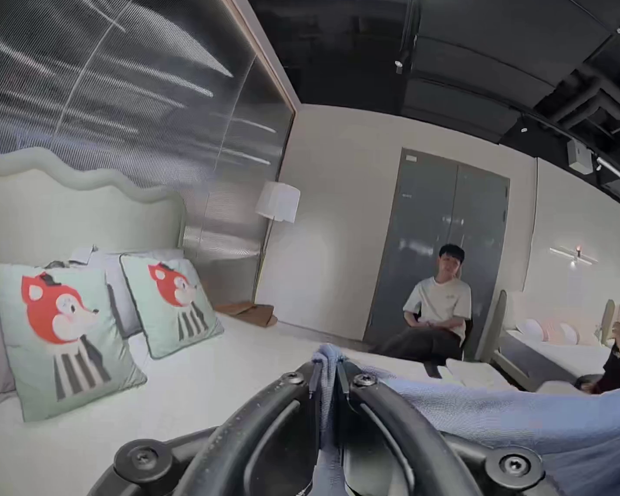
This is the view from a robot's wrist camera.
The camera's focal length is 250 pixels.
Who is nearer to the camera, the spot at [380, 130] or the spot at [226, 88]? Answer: The spot at [226, 88]
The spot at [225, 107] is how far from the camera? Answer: Approx. 1.65 metres
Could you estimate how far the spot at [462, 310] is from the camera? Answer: Approx. 1.50 metres
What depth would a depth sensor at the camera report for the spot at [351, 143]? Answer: Approx. 2.78 metres
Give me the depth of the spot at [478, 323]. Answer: Approx. 2.39 metres
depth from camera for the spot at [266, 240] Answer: Approx. 2.92 metres
